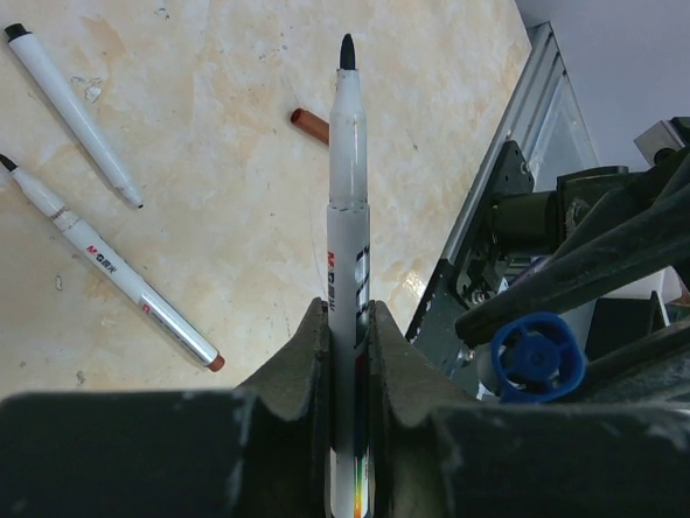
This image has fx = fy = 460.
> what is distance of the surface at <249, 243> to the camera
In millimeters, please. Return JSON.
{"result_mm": 263}
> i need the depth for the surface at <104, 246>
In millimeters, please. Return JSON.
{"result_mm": 199}
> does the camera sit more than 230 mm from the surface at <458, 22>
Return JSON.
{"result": true}
